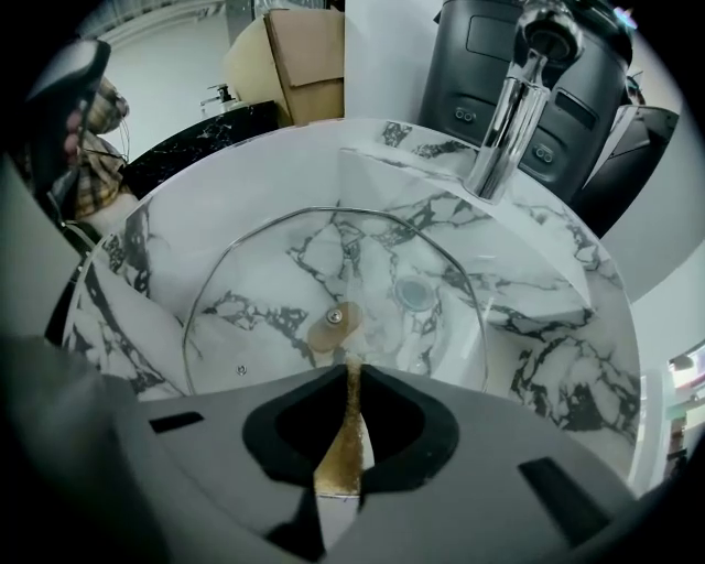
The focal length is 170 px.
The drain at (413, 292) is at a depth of 231 millimetres.
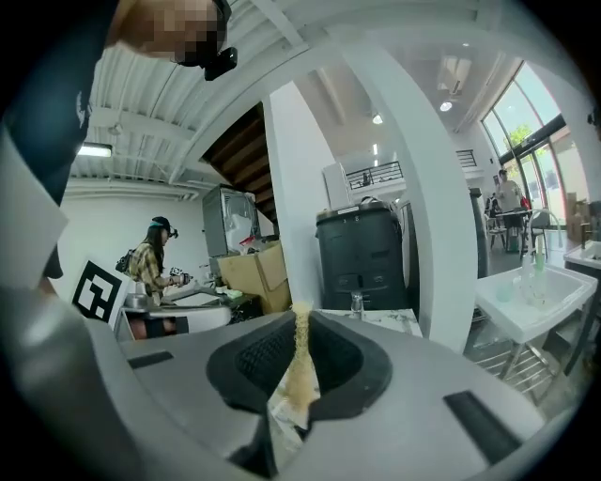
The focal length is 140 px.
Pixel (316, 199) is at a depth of 1557 millimetres.
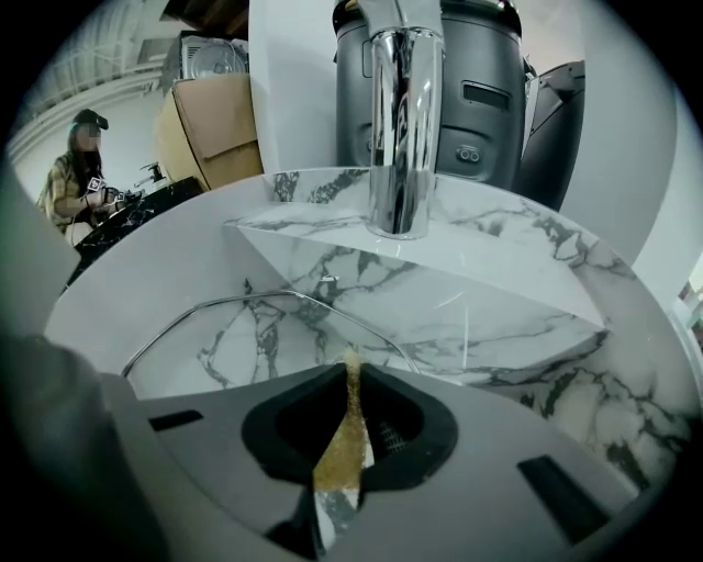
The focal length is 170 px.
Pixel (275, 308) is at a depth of 232 millimetres.
